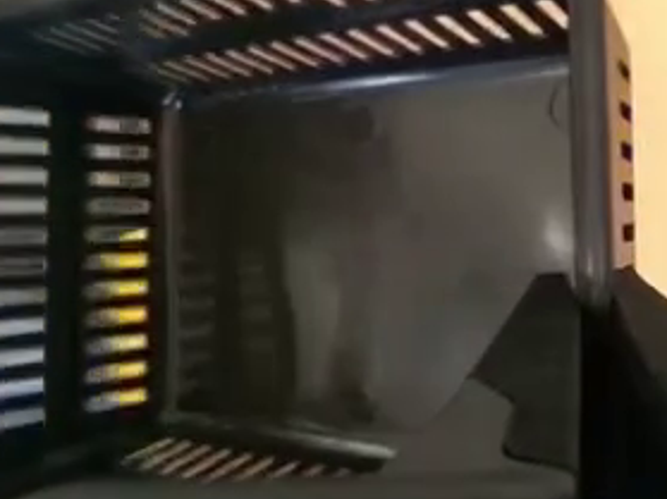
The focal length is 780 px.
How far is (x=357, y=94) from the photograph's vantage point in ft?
0.633

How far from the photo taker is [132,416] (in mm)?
218

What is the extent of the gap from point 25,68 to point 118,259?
53 millimetres

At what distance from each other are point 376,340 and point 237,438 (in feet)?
0.150

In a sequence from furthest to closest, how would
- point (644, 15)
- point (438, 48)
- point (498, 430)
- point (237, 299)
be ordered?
1. point (644, 15)
2. point (237, 299)
3. point (438, 48)
4. point (498, 430)

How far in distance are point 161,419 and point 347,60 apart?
0.106 m

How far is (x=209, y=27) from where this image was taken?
0.572ft

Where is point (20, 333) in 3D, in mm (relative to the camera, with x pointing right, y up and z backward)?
(-70, -19, -201)

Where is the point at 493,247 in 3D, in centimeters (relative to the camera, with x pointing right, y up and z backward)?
(3.5, 0.0, -17.0)

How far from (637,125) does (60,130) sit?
383mm

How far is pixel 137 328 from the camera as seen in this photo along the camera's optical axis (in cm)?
22.1

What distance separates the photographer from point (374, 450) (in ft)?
0.605

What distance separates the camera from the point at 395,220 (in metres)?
0.185

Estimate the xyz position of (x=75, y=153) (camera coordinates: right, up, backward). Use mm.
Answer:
(-64, 25, -214)

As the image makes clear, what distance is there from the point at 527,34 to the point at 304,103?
0.067m

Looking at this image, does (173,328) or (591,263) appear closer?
(591,263)

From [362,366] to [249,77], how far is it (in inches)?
3.05

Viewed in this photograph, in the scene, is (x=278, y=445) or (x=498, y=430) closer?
(x=498, y=430)

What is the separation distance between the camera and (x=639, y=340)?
77 mm

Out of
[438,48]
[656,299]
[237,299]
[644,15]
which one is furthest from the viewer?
[644,15]

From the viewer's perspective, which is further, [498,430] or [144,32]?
[144,32]

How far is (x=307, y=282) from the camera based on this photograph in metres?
0.199

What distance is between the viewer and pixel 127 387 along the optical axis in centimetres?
21.8
